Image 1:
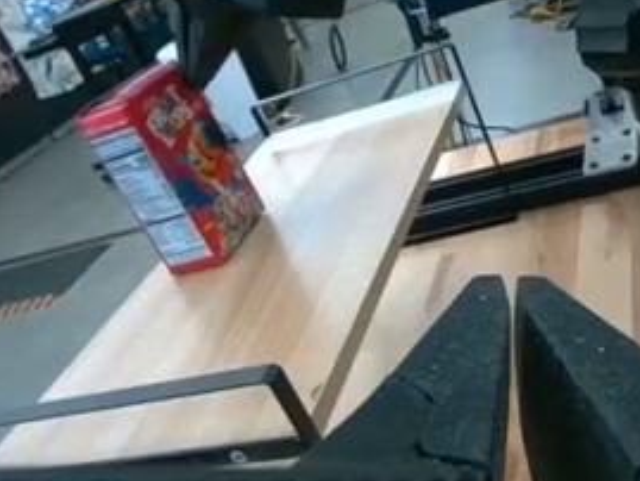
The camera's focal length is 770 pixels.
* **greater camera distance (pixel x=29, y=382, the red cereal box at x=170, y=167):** Pixel x=29, y=382.
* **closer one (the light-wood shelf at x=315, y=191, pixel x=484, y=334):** Pixel x=484, y=334.
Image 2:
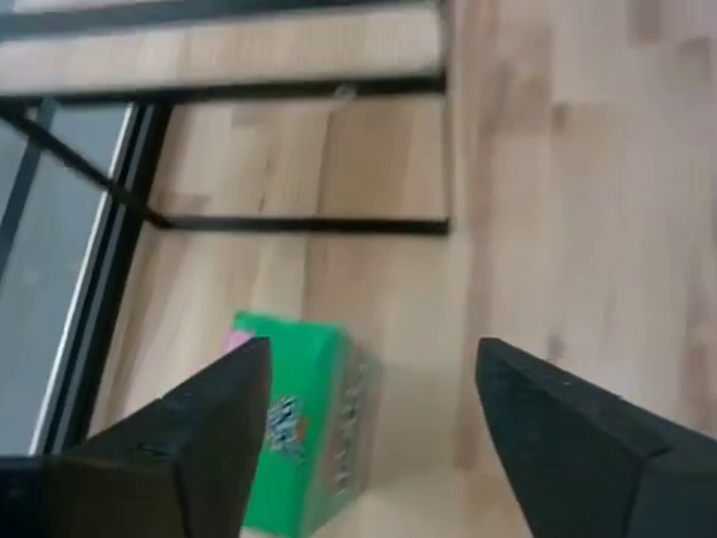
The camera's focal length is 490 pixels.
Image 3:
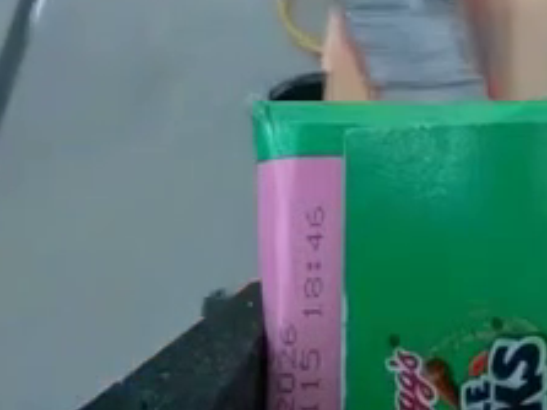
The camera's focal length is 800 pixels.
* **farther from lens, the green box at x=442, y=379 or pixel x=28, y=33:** Pixel x=28, y=33.
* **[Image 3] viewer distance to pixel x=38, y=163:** 172 cm.
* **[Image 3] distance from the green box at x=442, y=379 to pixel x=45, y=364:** 150 cm.
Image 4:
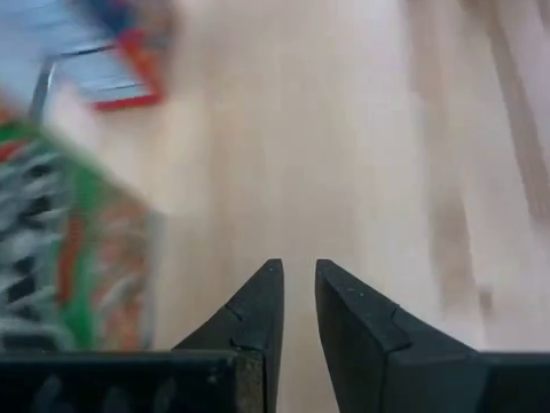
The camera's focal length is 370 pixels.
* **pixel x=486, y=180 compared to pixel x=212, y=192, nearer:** Pixel x=486, y=180.
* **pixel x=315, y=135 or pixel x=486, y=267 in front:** Pixel x=486, y=267.
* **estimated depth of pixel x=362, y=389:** 7 cm.
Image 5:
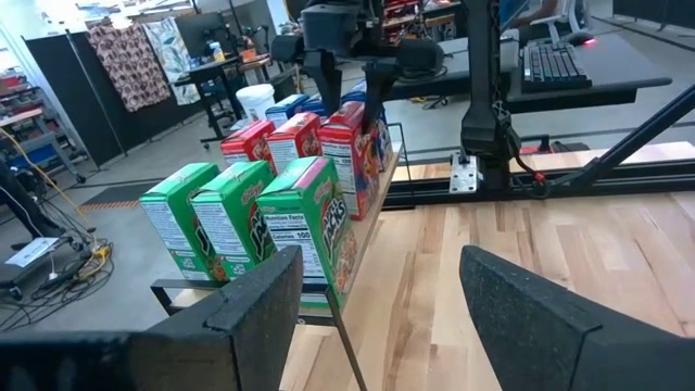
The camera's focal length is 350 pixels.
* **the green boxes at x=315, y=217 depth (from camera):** 28 cm.
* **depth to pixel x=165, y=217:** 34 cm.
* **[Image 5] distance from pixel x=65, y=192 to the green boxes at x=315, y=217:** 521 cm.
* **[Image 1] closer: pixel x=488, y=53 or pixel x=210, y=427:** Pixel x=210, y=427.
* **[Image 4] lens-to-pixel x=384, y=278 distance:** 28 cm.
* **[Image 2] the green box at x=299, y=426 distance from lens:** 16 cm.
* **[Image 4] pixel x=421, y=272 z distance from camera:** 28 cm.
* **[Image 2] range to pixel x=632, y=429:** 7 cm.
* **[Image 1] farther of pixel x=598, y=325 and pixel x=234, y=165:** Pixel x=234, y=165.
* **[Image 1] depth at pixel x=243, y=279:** 49 cm.
